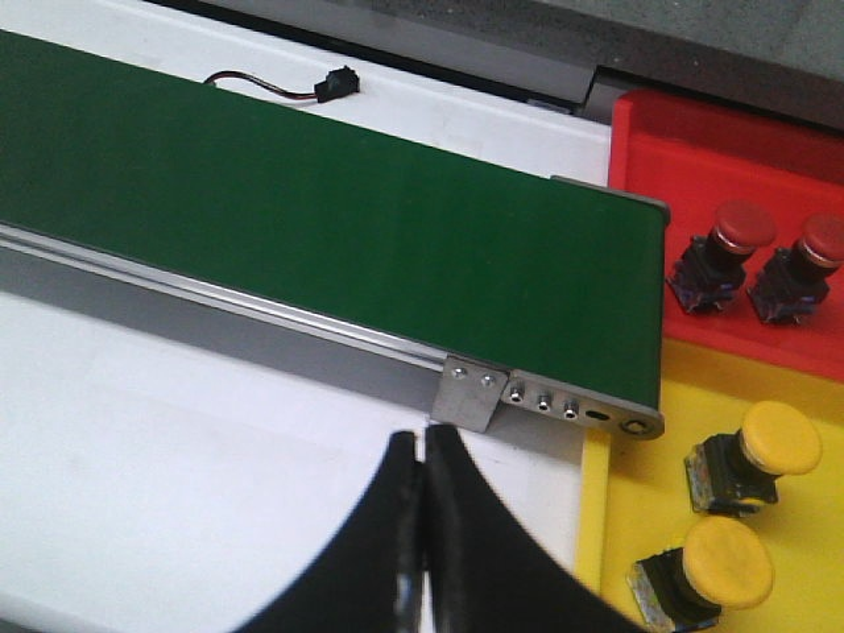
Would the yellow button at <728, 567> be right of centre in a horizontally flipped copy of this image?
=> no
If only the gripper can be moved, which way, right or left, should it go in the camera image to line up with the yellow button at <728, 567>?
=> right
